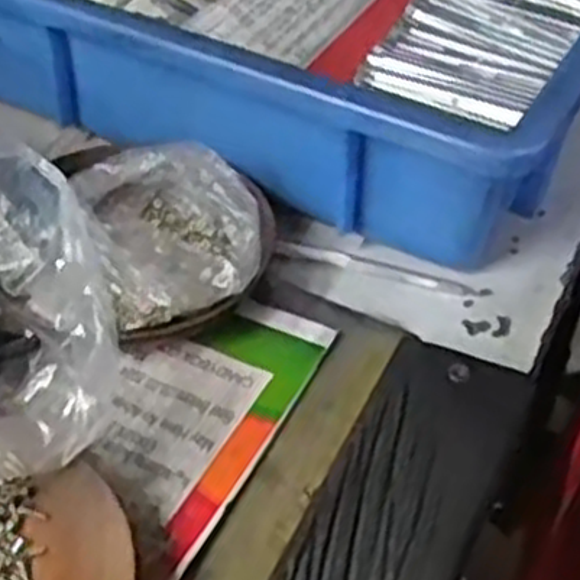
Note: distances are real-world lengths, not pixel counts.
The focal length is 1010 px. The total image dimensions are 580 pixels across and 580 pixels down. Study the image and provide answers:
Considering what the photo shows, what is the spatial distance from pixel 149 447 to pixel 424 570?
0.100m

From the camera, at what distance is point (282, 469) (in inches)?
13.54

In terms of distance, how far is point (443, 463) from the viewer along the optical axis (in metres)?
0.339

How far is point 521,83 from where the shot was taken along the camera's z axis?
48.1 cm

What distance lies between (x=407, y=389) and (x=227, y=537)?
3.23 inches

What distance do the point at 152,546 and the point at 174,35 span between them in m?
0.203

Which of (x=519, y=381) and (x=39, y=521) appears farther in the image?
(x=519, y=381)

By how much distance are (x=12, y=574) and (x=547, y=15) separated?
37.4 centimetres

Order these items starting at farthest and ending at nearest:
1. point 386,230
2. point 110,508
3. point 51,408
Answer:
point 386,230 → point 51,408 → point 110,508

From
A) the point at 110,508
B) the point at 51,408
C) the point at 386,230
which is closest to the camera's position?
the point at 110,508

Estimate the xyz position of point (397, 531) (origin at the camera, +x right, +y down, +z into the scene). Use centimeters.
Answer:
(3.3, 7.5, 32.0)

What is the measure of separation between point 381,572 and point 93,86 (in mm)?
253

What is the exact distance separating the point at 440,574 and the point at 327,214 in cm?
16.5

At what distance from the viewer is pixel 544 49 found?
496 millimetres

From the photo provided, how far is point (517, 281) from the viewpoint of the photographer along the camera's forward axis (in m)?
0.417

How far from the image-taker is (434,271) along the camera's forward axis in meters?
0.417

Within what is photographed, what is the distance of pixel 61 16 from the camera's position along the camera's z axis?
421mm

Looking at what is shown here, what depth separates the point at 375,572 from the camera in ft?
1.012

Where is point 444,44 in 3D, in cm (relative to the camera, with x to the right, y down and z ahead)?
(7.8, -12.4, 50.8)

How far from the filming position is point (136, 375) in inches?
14.59

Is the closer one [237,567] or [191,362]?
[237,567]

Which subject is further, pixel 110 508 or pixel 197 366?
pixel 197 366

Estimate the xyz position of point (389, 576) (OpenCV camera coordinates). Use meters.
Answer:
(0.029, 0.085, 0.309)
